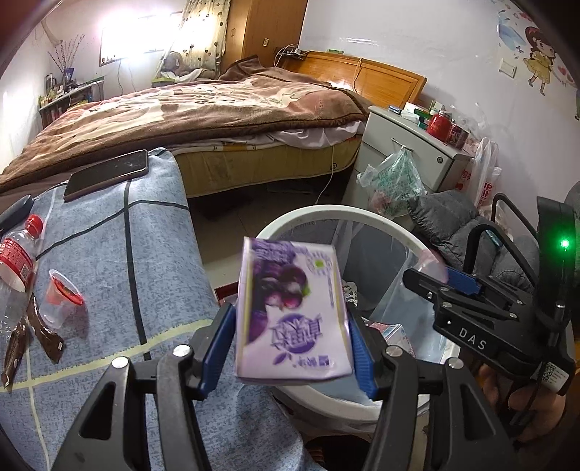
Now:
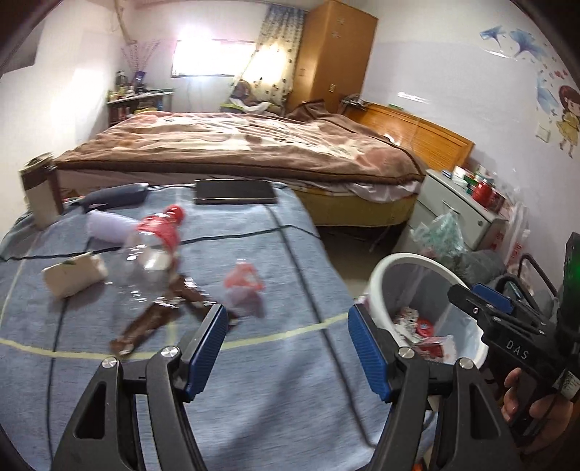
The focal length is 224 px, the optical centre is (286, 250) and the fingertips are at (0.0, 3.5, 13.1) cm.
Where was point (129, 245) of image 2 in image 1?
out of view
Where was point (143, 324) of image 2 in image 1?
[10, 354]
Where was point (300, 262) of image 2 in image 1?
[133, 251]
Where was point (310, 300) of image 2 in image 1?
[136, 308]
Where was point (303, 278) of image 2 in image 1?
[133, 275]
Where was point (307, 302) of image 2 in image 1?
[134, 311]
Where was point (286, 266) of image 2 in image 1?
[120, 260]
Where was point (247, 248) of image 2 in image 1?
[89, 245]
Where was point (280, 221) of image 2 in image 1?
[131, 198]
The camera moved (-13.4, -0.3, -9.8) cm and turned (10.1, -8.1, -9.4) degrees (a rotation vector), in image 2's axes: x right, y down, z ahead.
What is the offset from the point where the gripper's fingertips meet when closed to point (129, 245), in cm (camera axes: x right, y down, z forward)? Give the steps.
Same point in image 1: out of view, so can't triangulate
Estimated depth ≈ 19.4 cm
Right of the camera ≈ -16.6 cm
Down from the camera ≈ -0.6 cm
Offset = (right, down, depth) - fingertips = (-16.6, -0.6, 19.4) - (0.0, 3.5, 13.1) = (-16.6, -4.1, 6.3) cm
Would the fingertips close on that exact spot? no
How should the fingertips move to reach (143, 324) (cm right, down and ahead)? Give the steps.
Same point in image 1: (10, 354)
Lens distortion: too large to triangulate
Estimated depth ≈ 18.0 cm
Right of the camera ≈ -14.2 cm
Down from the camera ≈ 7.3 cm
Offset = (right, down, depth) - fingertips = (-14.2, 7.3, 18.0) - (0.0, 3.5, 13.1) = (-14.2, 3.8, 4.9) cm
Would the fingertips close on that exact spot? no
